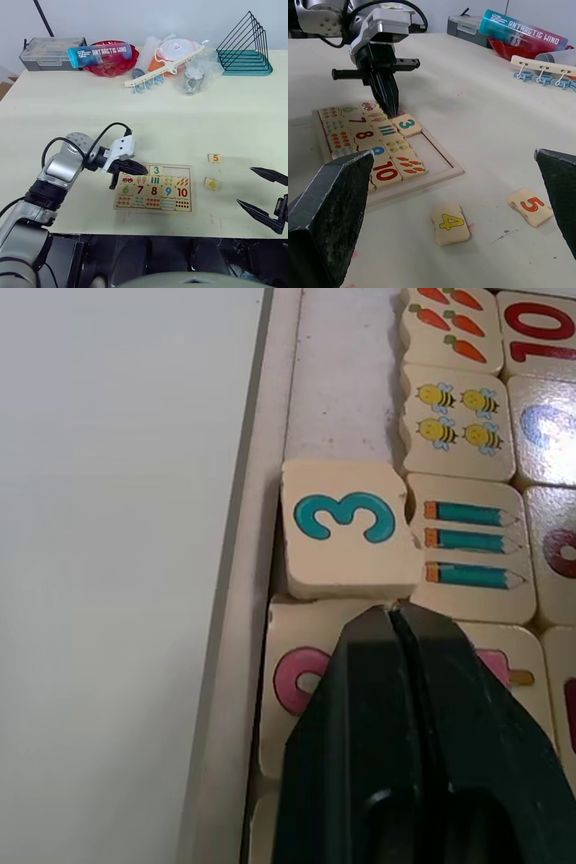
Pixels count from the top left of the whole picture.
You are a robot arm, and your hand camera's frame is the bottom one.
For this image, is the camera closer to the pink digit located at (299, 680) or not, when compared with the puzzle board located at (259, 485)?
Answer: yep
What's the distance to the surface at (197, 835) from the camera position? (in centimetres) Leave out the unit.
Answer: 9.4
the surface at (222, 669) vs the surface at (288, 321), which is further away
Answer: surface at (288, 321)
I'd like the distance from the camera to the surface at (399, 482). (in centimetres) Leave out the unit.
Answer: 12.4
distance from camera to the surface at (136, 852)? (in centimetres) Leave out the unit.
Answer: 9.3
